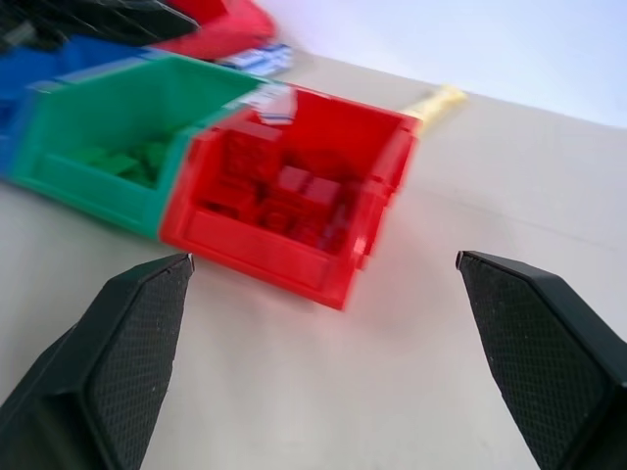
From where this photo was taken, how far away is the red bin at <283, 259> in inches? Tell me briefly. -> 9.0 inches from the camera.
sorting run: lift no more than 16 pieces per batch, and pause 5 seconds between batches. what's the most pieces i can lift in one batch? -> 16 pieces
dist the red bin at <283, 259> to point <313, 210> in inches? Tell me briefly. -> It's about 1.9 inches.
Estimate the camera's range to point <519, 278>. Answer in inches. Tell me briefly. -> I'd say 3.0 inches.
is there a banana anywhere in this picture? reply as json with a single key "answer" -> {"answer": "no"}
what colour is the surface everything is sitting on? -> it's a pale, greyish white.
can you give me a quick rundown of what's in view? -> a few colourful open containers sit in a row on a pale tabletop, with small pieces inside at least two of them. two dark gripper fingers reach in from the bottom corners, and the background is blurry with a light wall.
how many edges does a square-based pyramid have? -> a square-based pyramid has eight edges.
